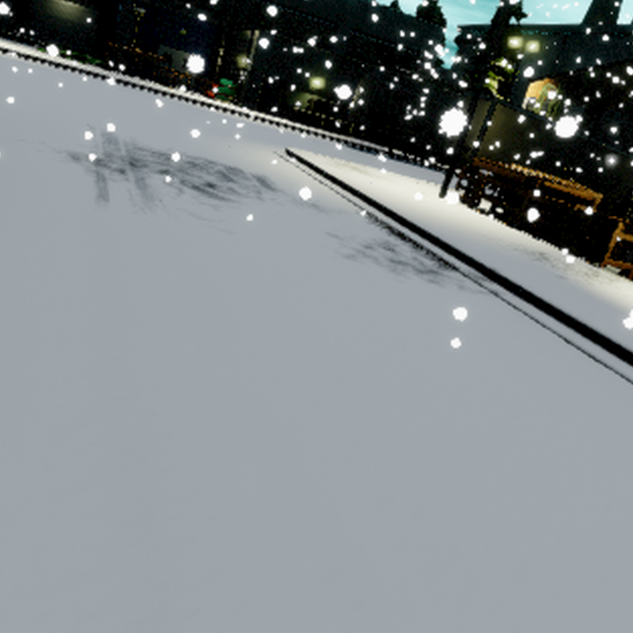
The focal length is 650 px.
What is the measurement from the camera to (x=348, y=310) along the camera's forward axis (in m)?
7.89

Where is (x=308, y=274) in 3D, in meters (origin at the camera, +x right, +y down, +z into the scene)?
(-0.11, -0.60, 8.96)

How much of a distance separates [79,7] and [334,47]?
20481 mm

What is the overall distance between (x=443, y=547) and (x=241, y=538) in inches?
49.7

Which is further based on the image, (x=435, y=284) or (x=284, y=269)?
(x=435, y=284)

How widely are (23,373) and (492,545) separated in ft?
10.8

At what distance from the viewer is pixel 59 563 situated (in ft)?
9.80

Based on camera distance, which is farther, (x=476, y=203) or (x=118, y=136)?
(x=476, y=203)

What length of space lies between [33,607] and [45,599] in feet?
0.20

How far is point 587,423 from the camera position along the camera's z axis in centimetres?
654

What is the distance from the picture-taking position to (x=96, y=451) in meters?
3.82

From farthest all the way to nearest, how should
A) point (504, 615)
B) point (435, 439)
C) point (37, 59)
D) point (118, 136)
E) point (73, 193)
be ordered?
point (37, 59), point (118, 136), point (73, 193), point (435, 439), point (504, 615)

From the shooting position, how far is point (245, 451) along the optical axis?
4.29 meters

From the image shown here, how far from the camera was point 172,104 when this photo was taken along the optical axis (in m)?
32.5

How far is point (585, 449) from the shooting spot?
5.89 meters

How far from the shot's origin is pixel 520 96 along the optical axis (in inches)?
2893

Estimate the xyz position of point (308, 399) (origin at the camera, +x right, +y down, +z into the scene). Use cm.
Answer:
(-7, 67, 529)

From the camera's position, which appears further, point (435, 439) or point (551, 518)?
point (435, 439)

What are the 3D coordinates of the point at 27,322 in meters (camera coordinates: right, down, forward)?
(-2.31, 0.04, 5.16)

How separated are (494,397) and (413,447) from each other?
6.02 feet

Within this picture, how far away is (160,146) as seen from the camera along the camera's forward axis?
16856 millimetres

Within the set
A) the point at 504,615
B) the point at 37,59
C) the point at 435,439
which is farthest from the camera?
the point at 37,59

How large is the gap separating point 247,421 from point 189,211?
261 inches
